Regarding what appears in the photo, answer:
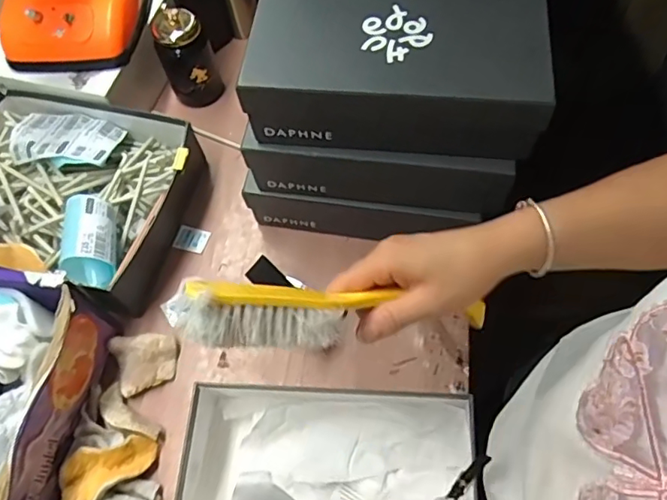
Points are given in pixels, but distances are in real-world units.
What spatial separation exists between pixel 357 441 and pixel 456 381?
13.8cm

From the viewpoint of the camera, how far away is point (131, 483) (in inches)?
24.89

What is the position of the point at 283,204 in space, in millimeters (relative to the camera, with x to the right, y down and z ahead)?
(-64, -59, 704)

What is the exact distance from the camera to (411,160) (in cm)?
58.1

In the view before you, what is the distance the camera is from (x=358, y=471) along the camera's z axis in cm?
62.1

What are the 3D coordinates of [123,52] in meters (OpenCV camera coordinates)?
(-0.293, -0.277, 0.756)

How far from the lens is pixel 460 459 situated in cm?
61.6

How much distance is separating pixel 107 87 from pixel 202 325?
55.8 centimetres

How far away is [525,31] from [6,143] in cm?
70.2

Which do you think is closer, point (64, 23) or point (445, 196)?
point (445, 196)

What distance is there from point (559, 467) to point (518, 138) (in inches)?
11.92

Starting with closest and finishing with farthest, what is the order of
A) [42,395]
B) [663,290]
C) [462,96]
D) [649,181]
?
1. [663,290]
2. [649,181]
3. [462,96]
4. [42,395]

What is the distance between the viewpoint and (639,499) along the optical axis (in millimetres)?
281

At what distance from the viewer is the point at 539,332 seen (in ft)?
2.705

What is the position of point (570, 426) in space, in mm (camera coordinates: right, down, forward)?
(158, 116, 373)

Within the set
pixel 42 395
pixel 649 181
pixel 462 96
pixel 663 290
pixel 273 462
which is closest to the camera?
pixel 663 290

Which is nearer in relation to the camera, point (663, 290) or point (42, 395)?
point (663, 290)

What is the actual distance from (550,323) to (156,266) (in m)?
0.568

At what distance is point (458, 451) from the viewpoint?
0.616 metres

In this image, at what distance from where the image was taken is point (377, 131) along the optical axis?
56.0 cm

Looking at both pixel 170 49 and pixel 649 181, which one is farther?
pixel 170 49

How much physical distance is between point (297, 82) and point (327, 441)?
1.300 ft

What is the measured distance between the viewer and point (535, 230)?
39.0cm
